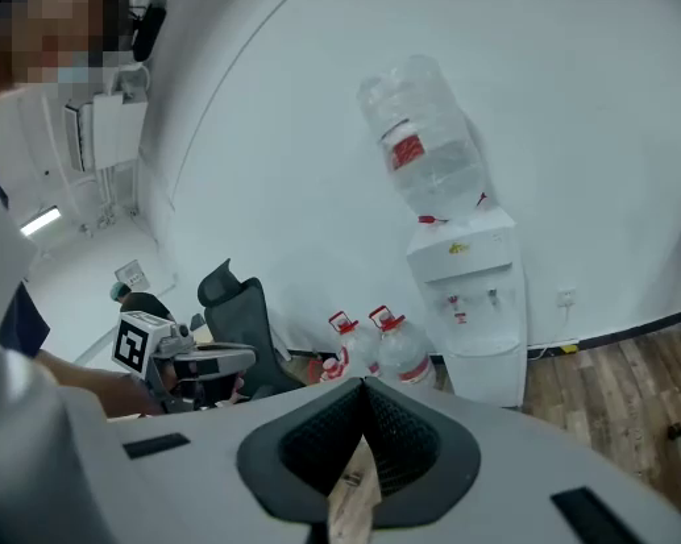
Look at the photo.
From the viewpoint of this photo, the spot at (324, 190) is 92 centimetres away.
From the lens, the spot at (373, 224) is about 87 centimetres away.
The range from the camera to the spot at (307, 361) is 176 centimetres.
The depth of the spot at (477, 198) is 46 centimetres.
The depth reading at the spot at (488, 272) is 44 centimetres.
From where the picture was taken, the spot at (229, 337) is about 98 centimetres away.
